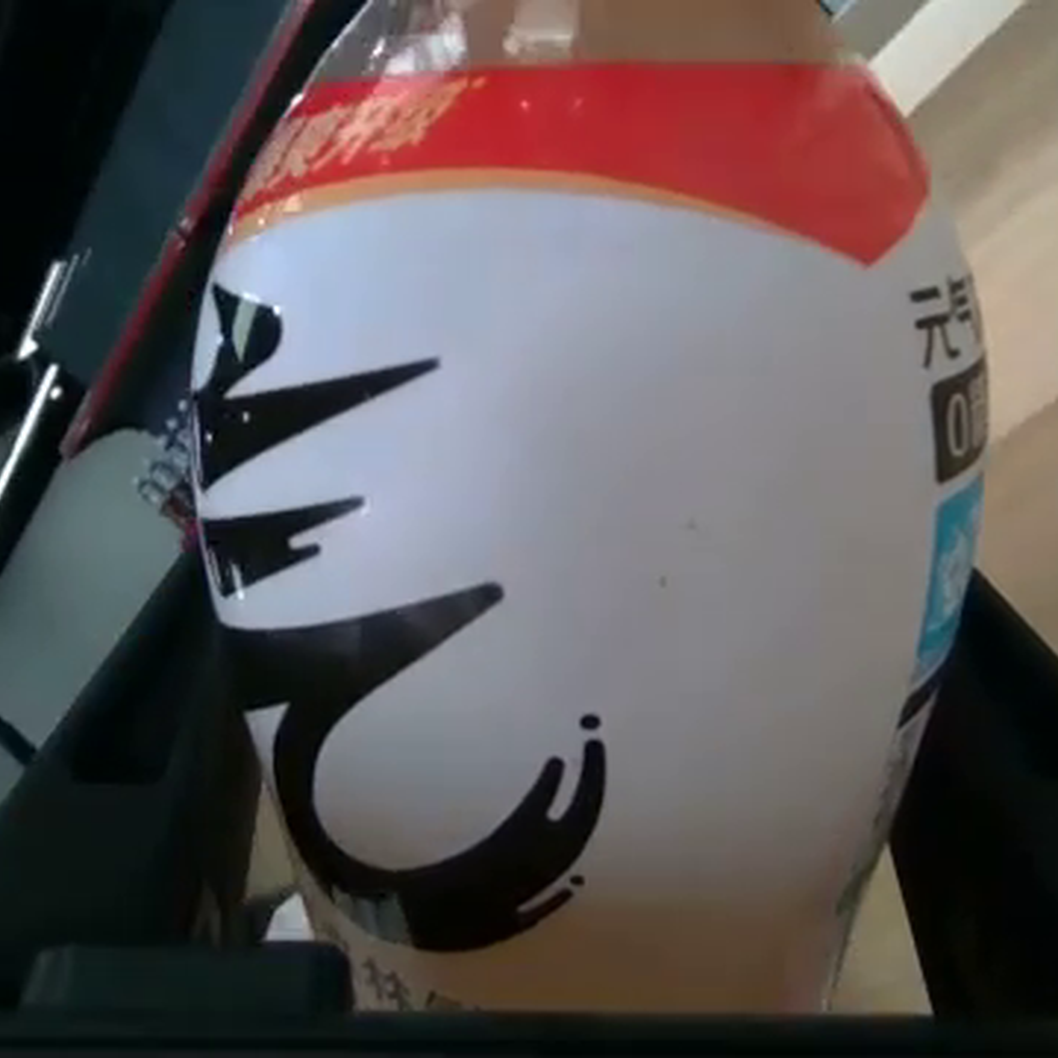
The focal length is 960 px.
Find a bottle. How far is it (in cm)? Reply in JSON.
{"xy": [592, 368], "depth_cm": 6.5}
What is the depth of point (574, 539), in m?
0.067
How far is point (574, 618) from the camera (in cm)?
6.9
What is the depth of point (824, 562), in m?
0.069
